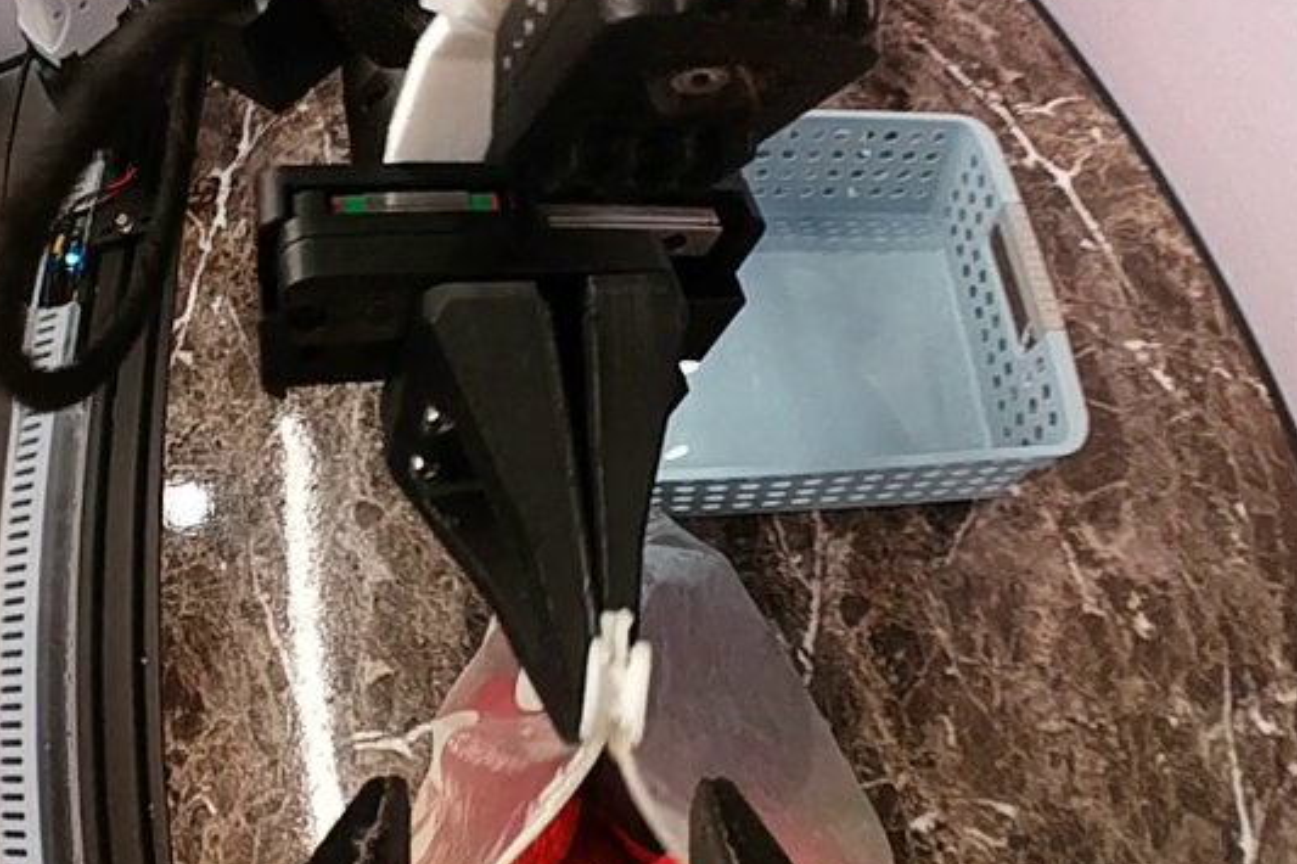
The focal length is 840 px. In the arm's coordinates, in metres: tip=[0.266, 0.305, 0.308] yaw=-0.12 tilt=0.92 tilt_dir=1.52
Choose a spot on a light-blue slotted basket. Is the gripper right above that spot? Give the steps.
Light-blue slotted basket: pixel (891, 368)
Where the gripper would land: (613, 794)
Error right in the picture ≈ 0.166 m
Error up in the picture ≈ 0.216 m
Picture right, in the arm's axes = (cos(yaw), sin(yaw)) = (cos(-0.12), sin(-0.12)) = (0.993, -0.120)
Picture up, in the arm's axes = (-sin(yaw), cos(yaw)) = (0.120, 0.993)
Move = error right · picture right + error up · picture up = 0.166 · (0.993, -0.120) + 0.216 · (0.120, 0.993) = (0.191, 0.195) m
Goal = tip + move = (0.266, 0.305) + (0.191, 0.195) = (0.457, 0.500) m
Distance to move = √(0.191² + 0.195²) = 0.273 m
Lined up (within 0.02 m)? 0.273 ≥ 0.02, so no
